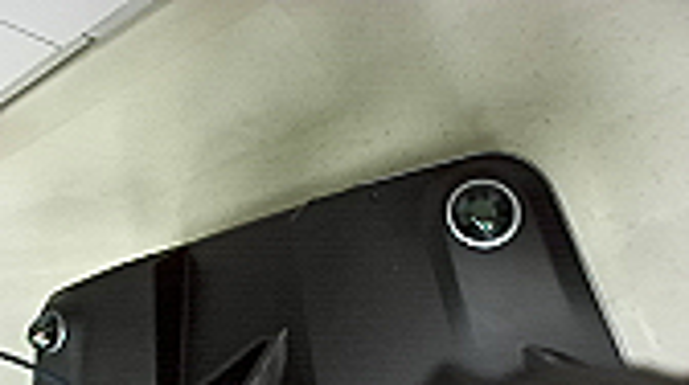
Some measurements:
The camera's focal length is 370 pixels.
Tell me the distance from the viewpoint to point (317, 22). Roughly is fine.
27 inches.

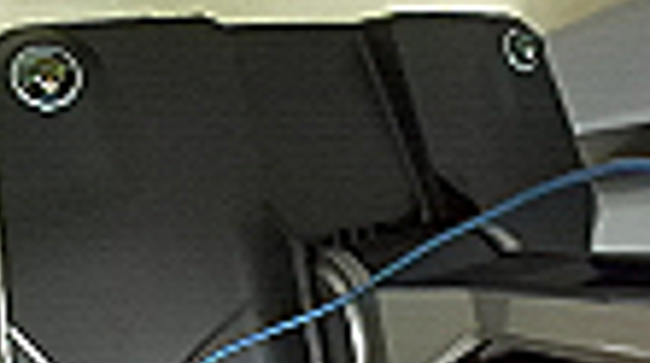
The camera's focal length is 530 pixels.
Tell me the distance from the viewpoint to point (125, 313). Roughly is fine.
16 inches.

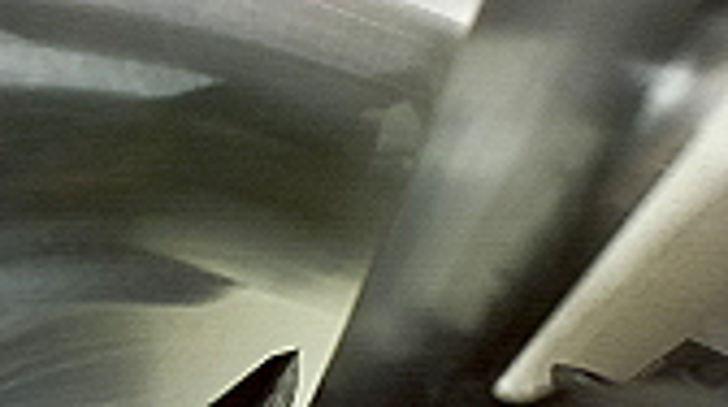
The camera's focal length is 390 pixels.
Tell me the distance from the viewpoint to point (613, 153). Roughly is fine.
4 inches.

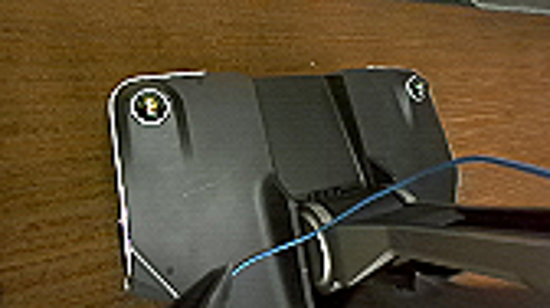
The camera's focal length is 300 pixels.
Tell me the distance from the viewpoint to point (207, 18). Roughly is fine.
33 inches.

